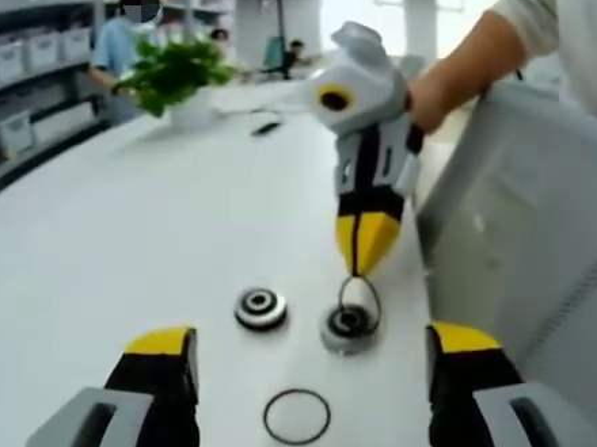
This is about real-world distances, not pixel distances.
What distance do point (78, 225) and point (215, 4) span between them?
4454 millimetres

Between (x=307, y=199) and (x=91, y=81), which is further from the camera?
(x=91, y=81)

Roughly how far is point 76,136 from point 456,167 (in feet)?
8.93

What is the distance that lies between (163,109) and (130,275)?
2.082 ft

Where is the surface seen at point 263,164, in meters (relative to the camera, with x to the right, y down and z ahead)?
(-0.064, -0.109, 0.526)

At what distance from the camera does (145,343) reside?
0.295ft

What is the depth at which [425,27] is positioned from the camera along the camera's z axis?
3.78 m

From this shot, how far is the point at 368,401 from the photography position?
0.17m

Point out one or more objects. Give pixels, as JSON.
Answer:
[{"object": "stretched ring", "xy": [345, 294]}]

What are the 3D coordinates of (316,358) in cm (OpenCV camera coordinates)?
(1.3, 10.2, 20.1)

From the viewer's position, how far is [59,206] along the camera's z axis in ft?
1.45

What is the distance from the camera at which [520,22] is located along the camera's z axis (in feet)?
0.67

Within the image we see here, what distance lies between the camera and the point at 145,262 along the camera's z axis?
0.30 m

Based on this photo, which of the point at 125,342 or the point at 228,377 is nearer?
the point at 228,377

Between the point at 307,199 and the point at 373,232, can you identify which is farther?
the point at 307,199

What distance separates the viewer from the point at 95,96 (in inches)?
80.84

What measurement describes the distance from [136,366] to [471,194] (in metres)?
0.33

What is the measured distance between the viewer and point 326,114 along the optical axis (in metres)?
0.23
